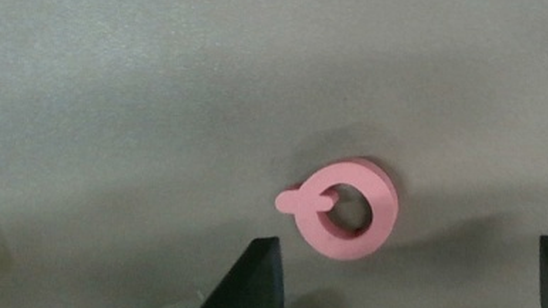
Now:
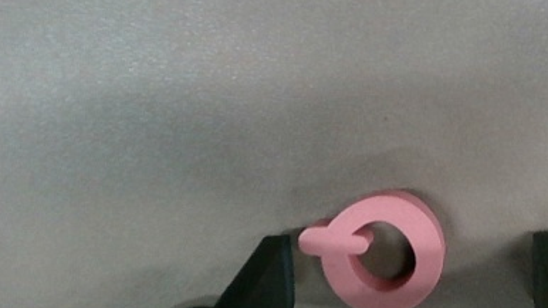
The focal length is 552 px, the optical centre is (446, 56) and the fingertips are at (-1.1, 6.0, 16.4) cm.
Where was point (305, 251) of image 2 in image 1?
[282, 211]
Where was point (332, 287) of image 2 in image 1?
[305, 238]
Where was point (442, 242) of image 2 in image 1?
[395, 199]
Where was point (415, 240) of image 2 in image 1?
[371, 198]
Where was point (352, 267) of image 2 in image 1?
[321, 221]
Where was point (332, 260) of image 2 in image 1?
[304, 217]
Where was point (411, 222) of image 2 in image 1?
[368, 184]
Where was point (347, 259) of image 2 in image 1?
[316, 215]
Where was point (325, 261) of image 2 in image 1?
[298, 218]
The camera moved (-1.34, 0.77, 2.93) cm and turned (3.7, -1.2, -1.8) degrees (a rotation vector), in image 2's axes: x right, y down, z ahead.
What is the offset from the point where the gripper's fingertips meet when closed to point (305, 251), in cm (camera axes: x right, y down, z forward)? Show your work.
Same point in image 1: (282, 211)
Lens distortion: small
Corrected for the turn = (282, 211) rotated by (-3.7, 1.2, 1.8) degrees = (286, 244)
Shift in x = 286 - 305 = -19 px
Pixels from centre = 286 - 446 = -160 px
Depth = (focal length * move right - pixels from centre * move ahead) / shift = (552 * (-1.34) - (-160) * 2.93) / (-19) = (-739.68 - (-468.8)) / (-19) = -270.88 / (-19) = 14.3 cm
Right of the camera = (x - centre x) * depth / focal length = (305 - 446) * 14.3 / 552 = -3.7 cm
Down from the camera = (y - centre y) * depth / focal length = (251 - 56) * 14.3 / 552 = 5.1 cm
Offset = (right, down, depth) - fingertips = (-3.7, 5.1, 14.3) - (-1.1, 6.0, 16.4) = (-2.6, -0.9, -2.1) cm
Between the fingers? maybe
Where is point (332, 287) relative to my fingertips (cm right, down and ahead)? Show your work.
Same point in image 1: (305, 238)
Lens distortion: small
Corrected for the turn = (305, 238) rotated by (-3.7, 1.2, 1.8) degrees = (308, 273)
Shift in x = 308 - 332 = -24 px
Pixels from centre = 308 - 446 = -138 px
Depth = (focal length * move right - pixels from centre * move ahead) / shift = (552 * (-1.34) - (-138) * 2.93) / (-24) = (-739.68 - (-404.34)) / (-24) = -335.34 / (-24) = 14.0 cm
Right of the camera = (x - centre x) * depth / focal length = (332 - 446) * 14.0 / 552 = -2.9 cm
Down from the camera = (y - centre y) * depth / focal length = (287 - 56) * 14.0 / 552 = 5.9 cm
Offset = (right, down, depth) - fingertips = (-2.9, 5.9, 14.0) - (-1.1, 6.0, 16.4) = (-1.8, -0.1, -2.4) cm
Between the fingers? yes
